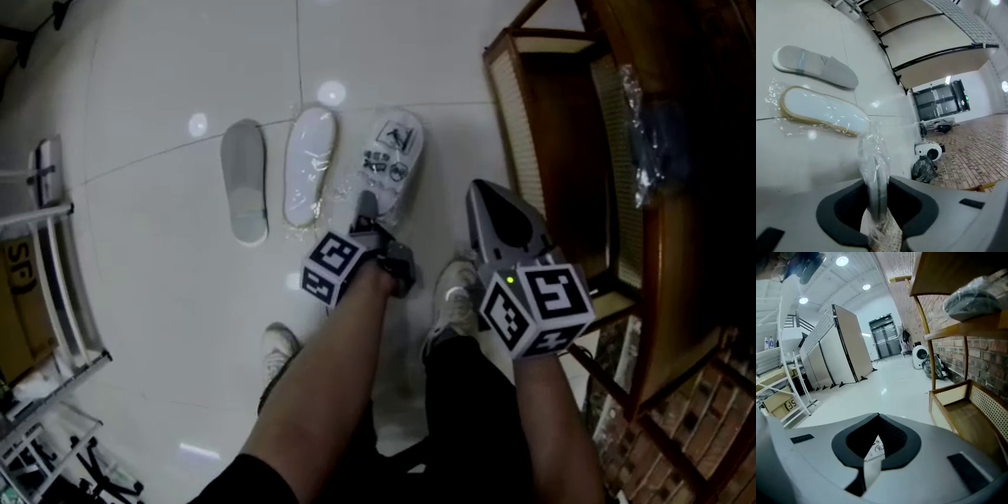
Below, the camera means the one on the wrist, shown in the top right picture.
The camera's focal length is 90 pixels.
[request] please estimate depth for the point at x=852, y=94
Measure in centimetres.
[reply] The point at x=852, y=94 sits about 29.7 centimetres away.
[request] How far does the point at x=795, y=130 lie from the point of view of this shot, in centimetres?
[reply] Maybe 12.0 centimetres.
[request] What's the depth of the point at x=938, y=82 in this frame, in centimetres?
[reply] It's roughly 426.1 centimetres from the lens.
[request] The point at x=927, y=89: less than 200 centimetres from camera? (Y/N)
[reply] N
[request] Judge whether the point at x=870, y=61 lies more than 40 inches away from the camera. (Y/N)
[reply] N
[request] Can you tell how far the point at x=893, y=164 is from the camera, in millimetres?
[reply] Approximately 489 millimetres.
